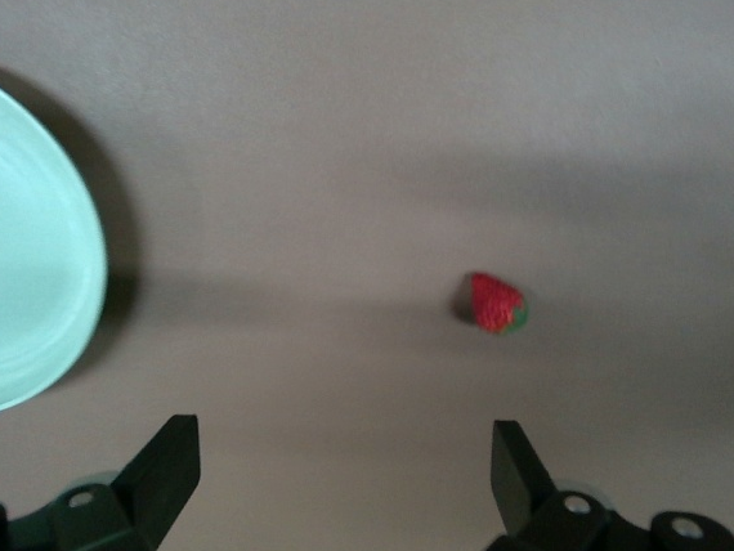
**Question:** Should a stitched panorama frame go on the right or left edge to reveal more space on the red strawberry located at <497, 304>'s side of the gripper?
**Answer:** right

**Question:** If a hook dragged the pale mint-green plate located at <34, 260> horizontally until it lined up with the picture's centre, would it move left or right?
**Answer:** right

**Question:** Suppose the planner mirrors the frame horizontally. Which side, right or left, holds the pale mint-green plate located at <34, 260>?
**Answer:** right

